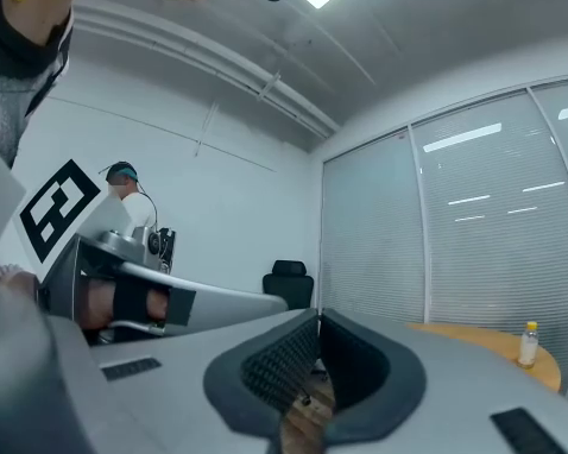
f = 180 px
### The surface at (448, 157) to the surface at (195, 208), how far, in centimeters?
Best guess: 215.0 cm.

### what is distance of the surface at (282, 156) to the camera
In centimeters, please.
That's 210.9 cm.

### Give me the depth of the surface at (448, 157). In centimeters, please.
Depth: 94.5 cm.

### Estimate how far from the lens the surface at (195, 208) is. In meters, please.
About 1.555 m.

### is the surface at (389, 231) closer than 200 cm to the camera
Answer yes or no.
yes

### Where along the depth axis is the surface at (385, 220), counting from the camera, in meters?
Looks like 1.364 m.

